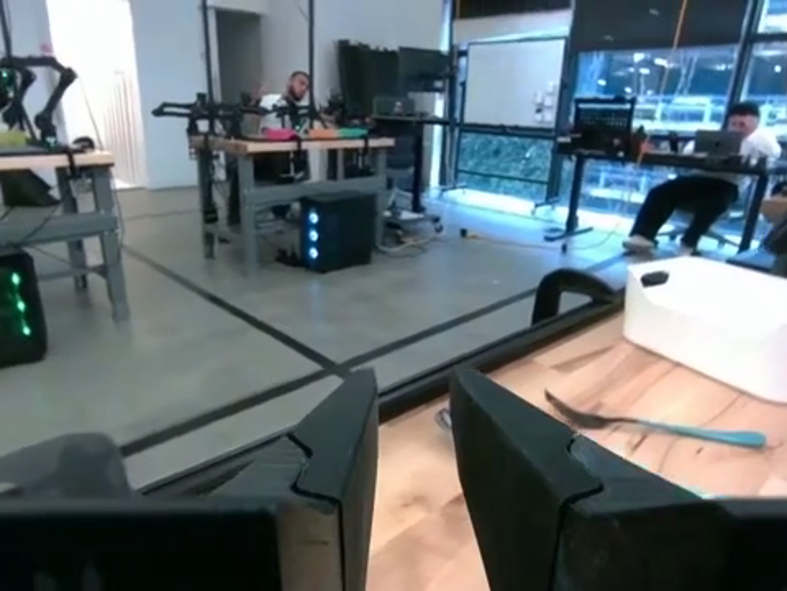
Cam view up-or-down from the gripper axis for the fork: down
the fork side relative to gripper (left/right): right
fingertip plane to the fork: 261 millimeters
